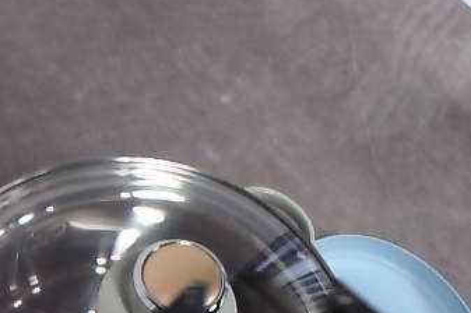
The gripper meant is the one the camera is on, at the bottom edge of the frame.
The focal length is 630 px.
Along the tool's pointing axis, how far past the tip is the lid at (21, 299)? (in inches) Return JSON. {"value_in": 8}
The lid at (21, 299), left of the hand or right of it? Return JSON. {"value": "left"}
